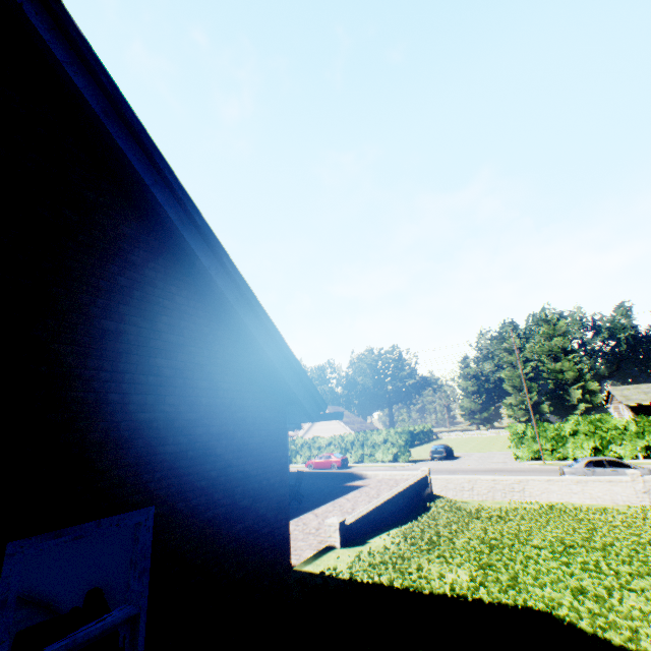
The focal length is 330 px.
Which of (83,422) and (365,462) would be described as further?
(365,462)

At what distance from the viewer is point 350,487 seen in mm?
16297

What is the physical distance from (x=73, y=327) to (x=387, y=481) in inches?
687

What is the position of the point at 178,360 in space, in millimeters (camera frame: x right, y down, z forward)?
(-1622, 387, 3592)

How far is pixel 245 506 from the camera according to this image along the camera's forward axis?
397cm

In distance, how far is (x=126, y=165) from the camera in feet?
10.0

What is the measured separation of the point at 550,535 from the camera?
29.8 ft

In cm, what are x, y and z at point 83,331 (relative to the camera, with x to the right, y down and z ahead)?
(-211, 5, 285)

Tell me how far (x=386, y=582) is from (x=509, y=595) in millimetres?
2248

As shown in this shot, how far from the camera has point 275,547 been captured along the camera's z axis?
4238mm

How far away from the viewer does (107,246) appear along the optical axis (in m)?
3.18

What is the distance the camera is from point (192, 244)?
11.3 ft

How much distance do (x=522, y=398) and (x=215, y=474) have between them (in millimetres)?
90748

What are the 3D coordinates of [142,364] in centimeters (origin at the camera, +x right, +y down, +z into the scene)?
(-182, 39, 324)

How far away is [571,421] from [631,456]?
174 inches

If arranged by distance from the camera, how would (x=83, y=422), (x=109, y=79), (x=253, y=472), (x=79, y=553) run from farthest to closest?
(x=79, y=553)
(x=253, y=472)
(x=109, y=79)
(x=83, y=422)

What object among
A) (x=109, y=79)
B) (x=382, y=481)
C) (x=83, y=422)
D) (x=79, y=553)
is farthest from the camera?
(x=382, y=481)

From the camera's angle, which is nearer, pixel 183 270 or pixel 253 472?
pixel 183 270

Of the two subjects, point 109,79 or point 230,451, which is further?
point 230,451

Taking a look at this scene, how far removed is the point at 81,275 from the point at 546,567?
9503 mm

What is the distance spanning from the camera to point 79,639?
7.83ft

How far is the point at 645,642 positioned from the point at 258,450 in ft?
19.2

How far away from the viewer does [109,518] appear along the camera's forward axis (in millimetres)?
2701
